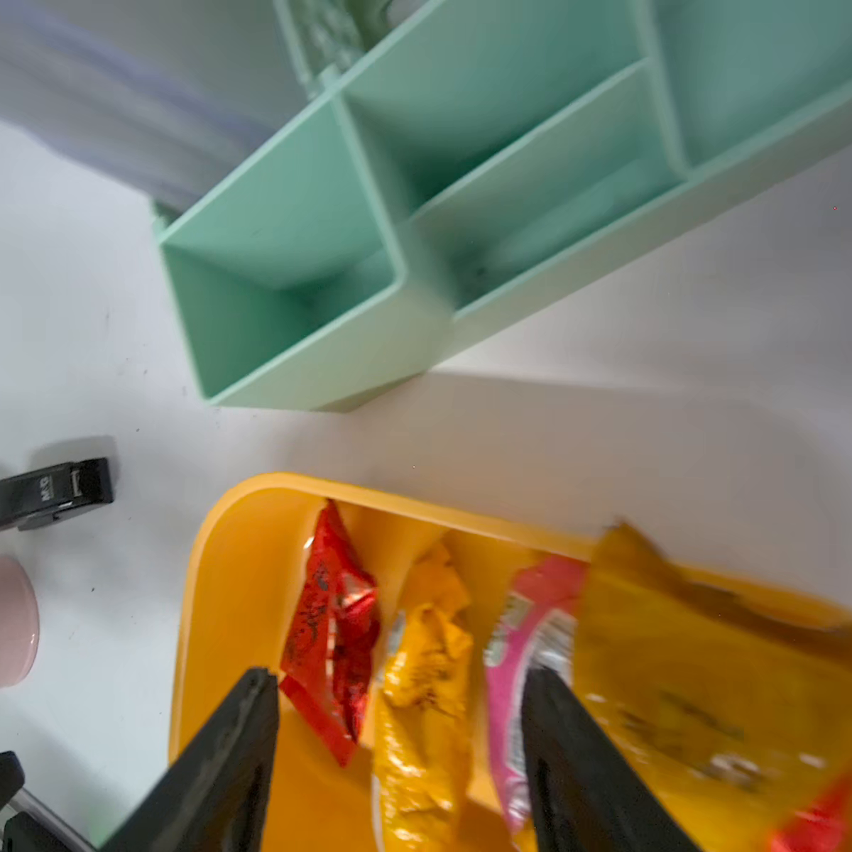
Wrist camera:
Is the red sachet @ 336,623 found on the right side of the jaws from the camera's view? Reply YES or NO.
NO.
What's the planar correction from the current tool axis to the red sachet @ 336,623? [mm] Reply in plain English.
Move the gripper 21 mm to the left and 65 mm down.
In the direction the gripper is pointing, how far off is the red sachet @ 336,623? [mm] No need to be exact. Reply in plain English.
Looks like 76 mm.
